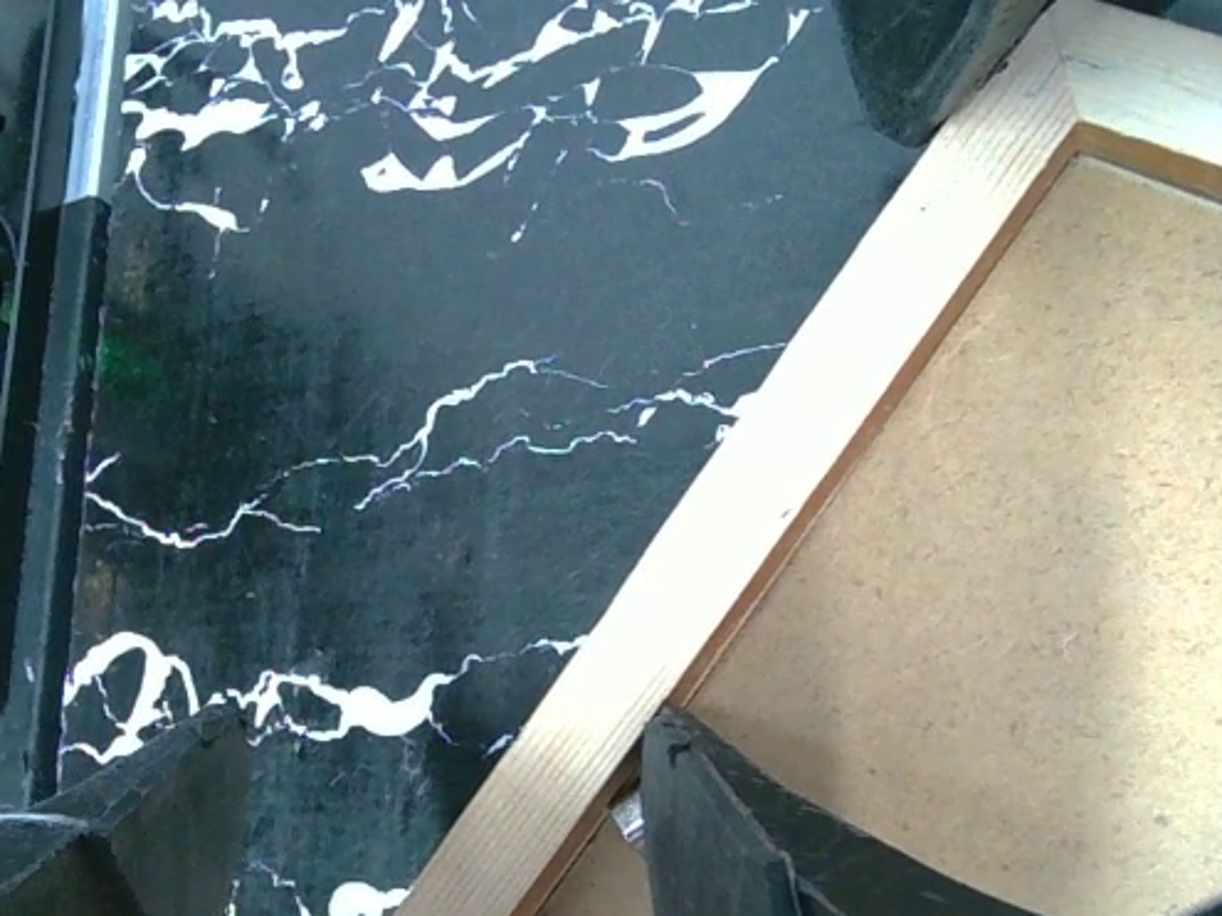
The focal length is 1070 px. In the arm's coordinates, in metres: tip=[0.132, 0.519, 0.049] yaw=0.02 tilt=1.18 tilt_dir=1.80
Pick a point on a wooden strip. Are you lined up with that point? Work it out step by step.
Wooden strip: pixel (922, 260)
Spot straight below the gripper: (490, 743)
Offset right in the image ≈ 0.069 m
Offset up in the image ≈ 0.060 m
Image right, in the arm's axes = (cos(yaw), sin(yaw)) = (cos(0.02), sin(0.02)) = (1.000, 0.020)
Image up, in the arm's axes = (-sin(yaw), cos(yaw)) = (-0.020, 1.000)
Move = offset right * image right + offset up * image up = 0.069 * (1.000, 0.020) + 0.060 * (-0.020, 1.000) = (0.068, 0.061) m
New position = tip + move = (0.132, 0.519) + (0.068, 0.061) = (0.200, 0.580) m
Length of the move = sqrt(0.068^2 + 0.061^2) = 0.091 m
Lined up (within 0.02 m)? 0.091 >= 0.02, so no
